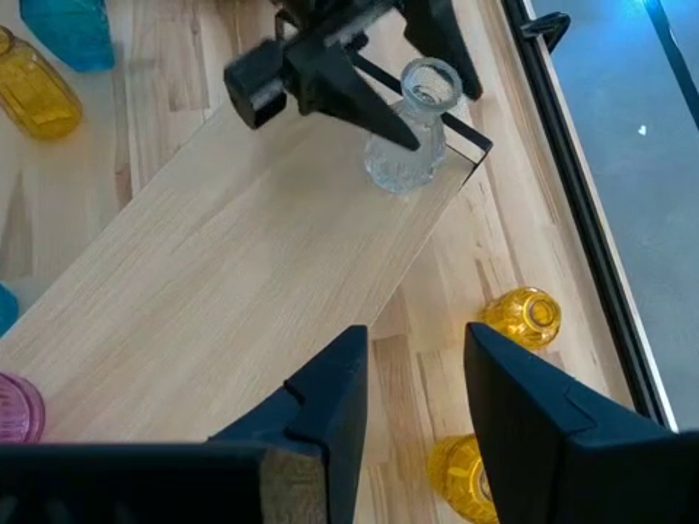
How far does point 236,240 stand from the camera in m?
0.35

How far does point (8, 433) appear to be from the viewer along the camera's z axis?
260mm

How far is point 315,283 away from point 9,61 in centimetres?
34.4

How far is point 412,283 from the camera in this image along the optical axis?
513mm

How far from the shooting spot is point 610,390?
0.50 meters

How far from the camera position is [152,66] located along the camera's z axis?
1.814 feet

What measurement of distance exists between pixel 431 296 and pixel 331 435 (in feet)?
1.51

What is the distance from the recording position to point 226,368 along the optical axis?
12.81 inches

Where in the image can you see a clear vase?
[401,165]

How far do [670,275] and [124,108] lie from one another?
5.501 ft

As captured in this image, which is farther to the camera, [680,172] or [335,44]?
[680,172]

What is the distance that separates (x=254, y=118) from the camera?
0.898 ft

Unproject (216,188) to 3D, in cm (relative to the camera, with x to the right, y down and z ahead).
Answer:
(-10.0, -5.6, 36.3)

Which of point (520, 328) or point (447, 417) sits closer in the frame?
point (520, 328)

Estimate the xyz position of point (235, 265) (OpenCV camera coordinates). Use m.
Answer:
(-0.082, 0.003, 0.347)

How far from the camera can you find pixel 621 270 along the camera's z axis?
537 mm

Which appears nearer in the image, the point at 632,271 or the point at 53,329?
the point at 53,329

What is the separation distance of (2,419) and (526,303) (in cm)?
38.7
